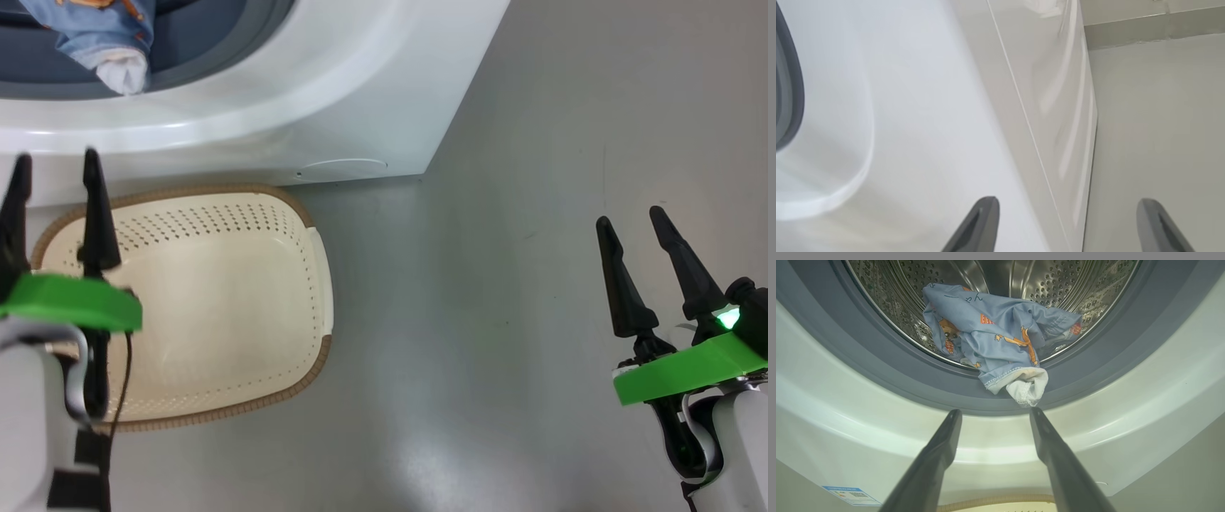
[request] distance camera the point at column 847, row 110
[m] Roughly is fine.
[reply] The point at column 847, row 110 sits about 0.26 m away.
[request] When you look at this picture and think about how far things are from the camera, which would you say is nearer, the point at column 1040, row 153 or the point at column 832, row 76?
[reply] The point at column 832, row 76 is nearer the lens.
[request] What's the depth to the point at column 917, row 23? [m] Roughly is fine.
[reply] The point at column 917, row 23 sits about 0.18 m away.
